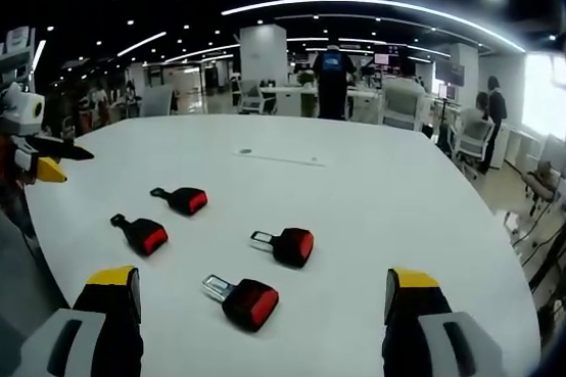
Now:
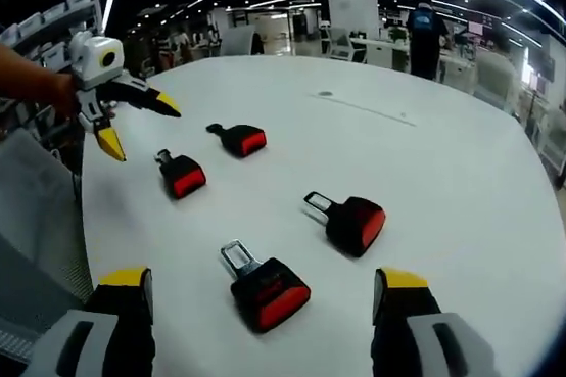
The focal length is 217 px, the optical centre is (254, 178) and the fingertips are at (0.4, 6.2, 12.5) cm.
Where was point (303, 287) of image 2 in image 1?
[274, 292]
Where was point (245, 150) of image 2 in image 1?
[192, 209]
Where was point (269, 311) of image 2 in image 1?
[256, 313]
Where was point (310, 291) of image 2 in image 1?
[278, 295]
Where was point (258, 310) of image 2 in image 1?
[250, 313]
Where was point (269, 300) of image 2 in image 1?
[253, 305]
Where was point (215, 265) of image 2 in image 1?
[198, 295]
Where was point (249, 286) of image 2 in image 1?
[236, 299]
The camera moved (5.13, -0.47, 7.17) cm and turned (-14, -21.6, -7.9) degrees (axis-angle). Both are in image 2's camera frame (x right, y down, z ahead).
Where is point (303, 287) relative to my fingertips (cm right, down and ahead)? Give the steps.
In image 1: (274, 292)
Lens distortion: significant, but it mostly cancels in the depth
Without the rotation = (274, 292) rotated by (14, 21.6, 7.9) degrees = (344, 245)
Disparity in y = 245 - 287 = -42 px
Pixels from centre = 245 - 178 = 67 px
Depth = (focal length * move down - pixels from centre * move ahead) / disparity = (217 * (-0.47) - 67 * 7.17) / (-42) = (-101.99 - 480.39) / (-42) = -582.38 / (-42) = 13.9 cm
Right of the camera ≈ 3.6 cm
Down from the camera ≈ 7.9 cm
Offset = (right, down, depth) - fingertips = (3.6, 7.9, 13.9) - (0.4, 6.2, 12.5) = (3.2, 1.7, 1.4) cm
Between the fingers? maybe
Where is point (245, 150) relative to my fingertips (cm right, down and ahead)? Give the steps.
In image 1: (192, 209)
Lens distortion: too large to triangulate
Depth ≈ 32.9 cm
Right of the camera = (x - centre x) * depth / focal length = (245 - 254) * 32.9 / 217 = -1.4 cm
Down from the camera = (y - centre y) * depth / focal length = (150 - 178) * 32.9 / 217 = -4.2 cm
Offset = (right, down, depth) - fingertips = (-1.4, -4.2, 32.9) - (0.4, 6.2, 12.5) = (-1.8, -10.4, 20.4) cm
Between the fingers? no
